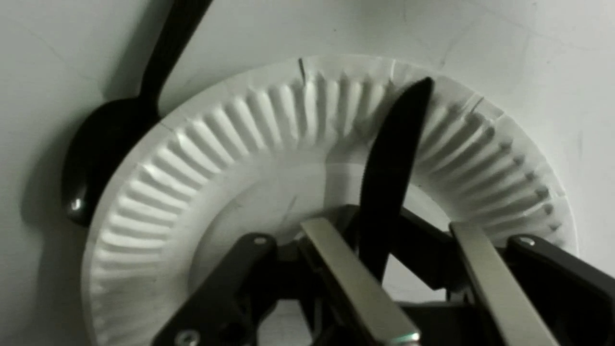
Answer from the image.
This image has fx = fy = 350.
I'm wondering how far the black knife seen at 396,139 is from the white paper plate seen at 144,216.
Answer:
~10.8cm
From the camera's point of view, how much farther is the white paper plate seen at 144,216 than the point at 520,241?
Answer:
Just about 2.7cm.
Is it the point at 303,200 or the black knife seen at 396,139 that's closer to the camera?
Answer:
It's the black knife seen at 396,139.
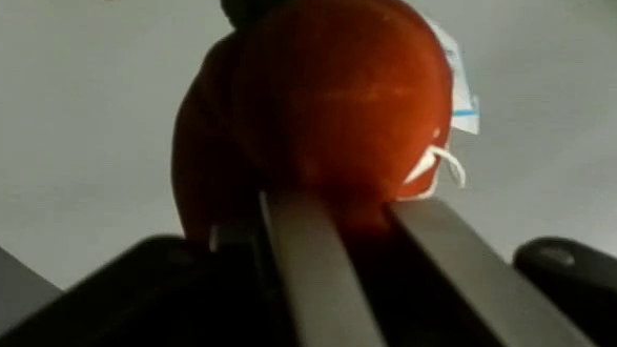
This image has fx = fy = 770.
I'm wondering how far the point at 601,134 is from the red toy seen at 340,81.
Answer:
~31.6cm
Is it the point at 577,15 or the red toy seen at 340,81 that's closer to the camera?
Answer:
It's the red toy seen at 340,81.
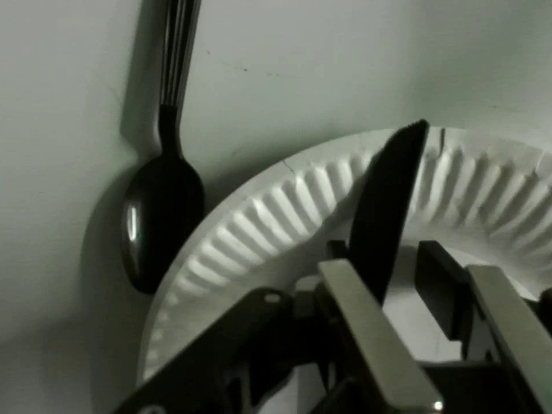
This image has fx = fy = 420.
I'm wondering how far the black spoon seen at 164,218 is from the black knife seen at 383,213.
Answer:
~9.1cm
Is it the black spoon seen at 164,218 or the black knife seen at 383,213 that's closer to the camera?
Answer:
It's the black knife.
